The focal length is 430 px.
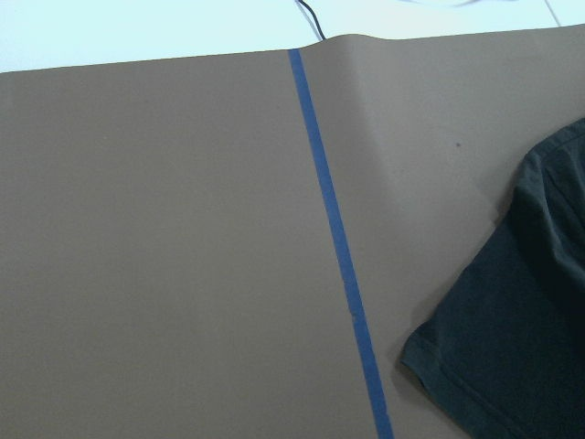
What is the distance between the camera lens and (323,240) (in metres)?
0.317

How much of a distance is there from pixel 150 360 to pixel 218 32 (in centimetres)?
38.9

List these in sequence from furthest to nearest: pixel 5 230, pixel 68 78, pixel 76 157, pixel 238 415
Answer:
pixel 68 78
pixel 76 157
pixel 5 230
pixel 238 415

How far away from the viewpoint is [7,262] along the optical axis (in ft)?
0.949

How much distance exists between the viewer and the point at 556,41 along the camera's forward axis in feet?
1.378

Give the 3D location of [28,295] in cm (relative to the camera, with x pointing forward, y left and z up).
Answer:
(28.3, 17.6, -4.9)

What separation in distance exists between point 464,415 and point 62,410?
0.256 meters

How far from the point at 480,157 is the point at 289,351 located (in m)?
0.226

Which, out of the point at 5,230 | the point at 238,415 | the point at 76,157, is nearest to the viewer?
the point at 238,415

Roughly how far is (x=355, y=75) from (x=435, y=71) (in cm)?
7.6

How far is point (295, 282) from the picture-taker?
303 mm

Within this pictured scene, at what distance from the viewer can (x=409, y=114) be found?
36.8 centimetres

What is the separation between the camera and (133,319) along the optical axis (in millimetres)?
284

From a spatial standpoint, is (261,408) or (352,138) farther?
(352,138)

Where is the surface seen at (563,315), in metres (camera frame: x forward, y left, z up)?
(0.312, -0.199, -0.069)

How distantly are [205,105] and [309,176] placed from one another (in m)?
0.105

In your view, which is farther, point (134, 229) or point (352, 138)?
point (352, 138)

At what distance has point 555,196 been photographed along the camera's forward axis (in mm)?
348

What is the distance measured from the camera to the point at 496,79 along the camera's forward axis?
1.289ft

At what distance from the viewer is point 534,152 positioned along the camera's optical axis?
0.356 m

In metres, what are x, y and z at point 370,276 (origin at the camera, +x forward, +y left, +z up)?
(0.310, -0.057, -0.040)

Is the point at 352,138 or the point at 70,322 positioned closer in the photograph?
the point at 70,322

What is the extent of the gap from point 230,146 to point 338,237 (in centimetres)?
11.2
